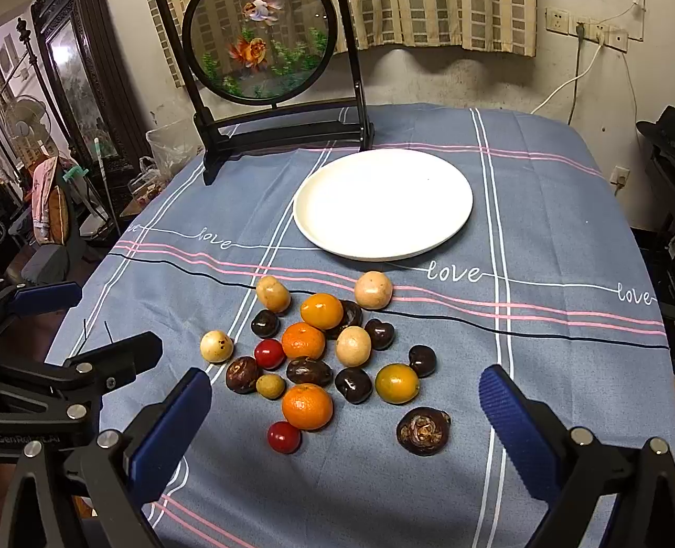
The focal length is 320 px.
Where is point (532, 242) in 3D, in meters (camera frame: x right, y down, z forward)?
(0.252, -0.042, 0.363)

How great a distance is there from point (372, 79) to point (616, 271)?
1.082m

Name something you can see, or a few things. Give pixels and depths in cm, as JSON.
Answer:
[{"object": "white plate", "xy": [383, 205], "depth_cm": 47.1}, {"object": "black-framed round goldfish screen", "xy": [259, 32], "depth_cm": 44.4}]

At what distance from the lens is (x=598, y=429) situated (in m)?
0.203

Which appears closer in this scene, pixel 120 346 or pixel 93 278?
pixel 120 346

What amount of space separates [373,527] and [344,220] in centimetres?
38.6

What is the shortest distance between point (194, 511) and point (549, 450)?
0.326 metres

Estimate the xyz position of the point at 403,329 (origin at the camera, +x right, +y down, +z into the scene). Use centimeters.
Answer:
(7.1, 6.0, 33.8)

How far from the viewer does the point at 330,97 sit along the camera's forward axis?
1160 millimetres

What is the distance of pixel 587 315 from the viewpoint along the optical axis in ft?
0.914

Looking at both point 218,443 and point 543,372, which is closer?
point 543,372

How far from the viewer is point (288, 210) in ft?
1.667

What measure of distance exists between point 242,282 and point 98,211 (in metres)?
2.132

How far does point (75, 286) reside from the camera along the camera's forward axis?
17.0cm

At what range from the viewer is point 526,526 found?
0.565 ft

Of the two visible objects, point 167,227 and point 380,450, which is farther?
point 167,227

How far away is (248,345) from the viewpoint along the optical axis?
365 millimetres

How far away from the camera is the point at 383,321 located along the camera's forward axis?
0.351 m
